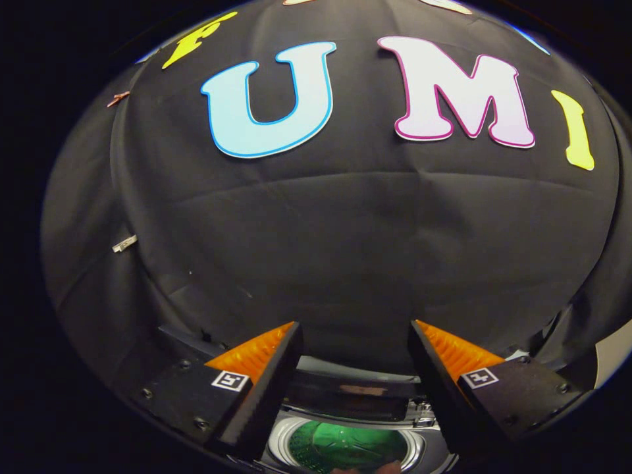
Which is the more faraway one, the small square coded marker at <230, 380> or the black cloth wall at <351, 263>?
=> black cloth wall
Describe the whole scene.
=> A wide fisheye view shows a black cloth backdrop with large colourful cut-out letters across the top. At the bottom, two dark gripper fingers with orange parts and small black-and-white markers point inward. Between them, at the lower edge, is a rounded, shiny object with a green inside.
Which is farther out, the point at <455, 222> or the point at <367, 313>?
=> point at <367, 313>
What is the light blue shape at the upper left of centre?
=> It is a cut-out letter U with a darker blue outline.
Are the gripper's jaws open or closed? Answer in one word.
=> Open
